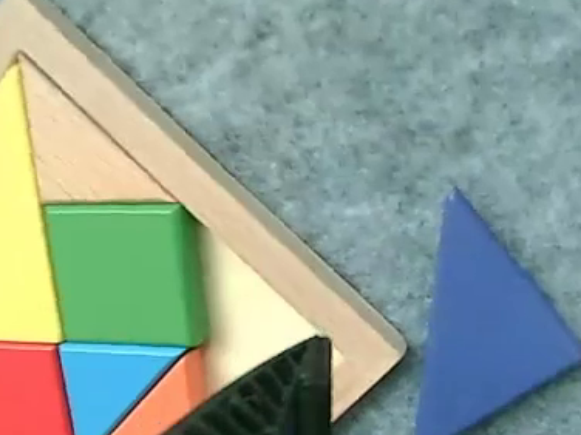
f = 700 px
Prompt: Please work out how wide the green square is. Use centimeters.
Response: 3.7 centimeters.

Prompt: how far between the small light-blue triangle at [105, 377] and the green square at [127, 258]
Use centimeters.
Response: 3.2 centimeters.

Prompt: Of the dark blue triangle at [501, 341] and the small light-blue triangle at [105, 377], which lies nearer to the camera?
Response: The dark blue triangle.

